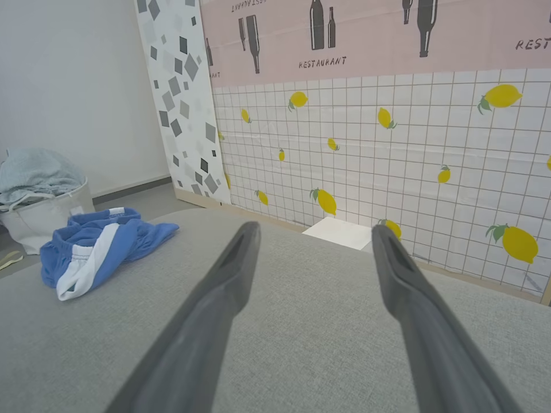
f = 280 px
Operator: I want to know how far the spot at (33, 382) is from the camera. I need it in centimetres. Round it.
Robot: 27 cm
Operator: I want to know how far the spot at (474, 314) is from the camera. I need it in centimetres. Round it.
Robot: 28 cm
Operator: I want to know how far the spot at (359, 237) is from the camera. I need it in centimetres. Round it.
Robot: 90 cm
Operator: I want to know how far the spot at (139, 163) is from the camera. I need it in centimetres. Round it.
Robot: 212 cm
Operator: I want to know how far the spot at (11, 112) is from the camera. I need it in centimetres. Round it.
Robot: 160 cm
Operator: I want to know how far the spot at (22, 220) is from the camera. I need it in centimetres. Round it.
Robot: 129 cm
